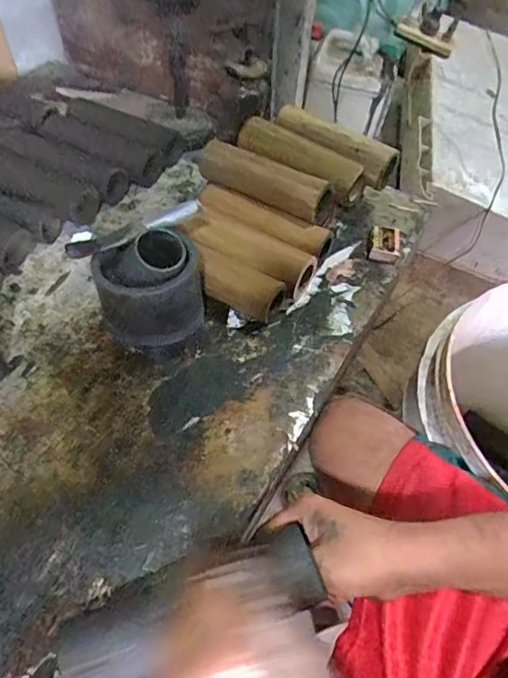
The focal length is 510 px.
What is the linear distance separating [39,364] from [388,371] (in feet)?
2.55

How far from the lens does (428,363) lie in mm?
650

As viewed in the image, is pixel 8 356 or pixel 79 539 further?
pixel 8 356

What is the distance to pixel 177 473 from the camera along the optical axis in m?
0.46

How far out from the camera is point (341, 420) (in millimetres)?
545

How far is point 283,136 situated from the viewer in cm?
64.8

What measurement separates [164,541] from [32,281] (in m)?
0.35

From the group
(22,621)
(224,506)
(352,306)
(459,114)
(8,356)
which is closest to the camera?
(22,621)

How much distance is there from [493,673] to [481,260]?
86.6cm

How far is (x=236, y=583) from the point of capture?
0.27 metres

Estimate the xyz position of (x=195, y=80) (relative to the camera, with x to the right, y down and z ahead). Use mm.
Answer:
(-89, -396, 773)

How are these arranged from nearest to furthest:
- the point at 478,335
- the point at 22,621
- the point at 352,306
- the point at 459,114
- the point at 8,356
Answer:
1. the point at 22,621
2. the point at 8,356
3. the point at 352,306
4. the point at 478,335
5. the point at 459,114

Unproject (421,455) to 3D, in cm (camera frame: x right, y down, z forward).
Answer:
(17.0, 11.8, 51.3)

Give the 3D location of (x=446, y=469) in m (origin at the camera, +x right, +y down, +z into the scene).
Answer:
(0.192, 0.131, 0.506)

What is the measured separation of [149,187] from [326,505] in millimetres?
522

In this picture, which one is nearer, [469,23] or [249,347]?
[249,347]

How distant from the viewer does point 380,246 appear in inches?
26.02

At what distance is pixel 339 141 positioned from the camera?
2.059 feet

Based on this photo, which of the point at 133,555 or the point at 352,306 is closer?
the point at 133,555

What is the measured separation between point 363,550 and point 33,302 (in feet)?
1.46

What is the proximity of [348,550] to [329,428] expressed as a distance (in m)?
0.20

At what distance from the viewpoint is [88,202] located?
669 mm

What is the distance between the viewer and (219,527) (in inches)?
17.09
